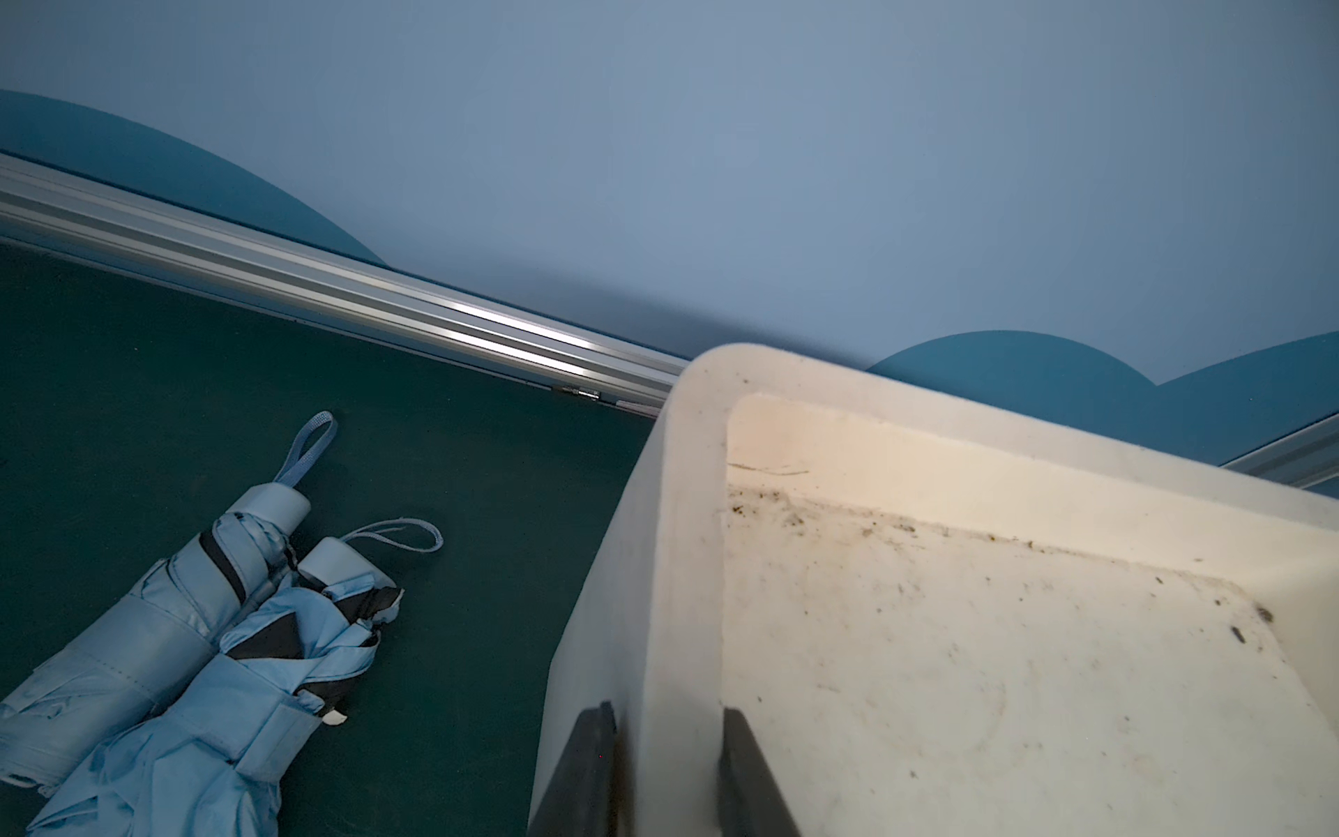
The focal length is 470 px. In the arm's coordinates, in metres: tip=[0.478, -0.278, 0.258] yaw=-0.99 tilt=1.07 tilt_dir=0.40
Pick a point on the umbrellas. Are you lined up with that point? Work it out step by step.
Umbrellas: at (146, 638)
Where the gripper would land if lowered vertically: (661, 721)
Offset right in the picture ≈ -0.203 m
Offset up in the picture ≈ 0.047 m
Picture right, in the arm's axes = (cos(yaw), sin(yaw)) = (cos(-0.99), sin(-0.99)) = (0.549, -0.836)
Picture up, in the arm's axes = (-sin(yaw), cos(yaw)) = (0.836, 0.549)
Move = offset right · picture right + offset up · picture up = -0.203 · (0.549, -0.836) + 0.047 · (0.836, 0.549) = (-0.072, 0.196) m
Target = tip + move = (0.478, -0.278) + (-0.072, 0.196) = (0.406, -0.082) m
Distance to move = √((-0.072)² + 0.196²) = 0.209 m
Lined up (within 0.02 m)? 0.209 ≥ 0.02, so no
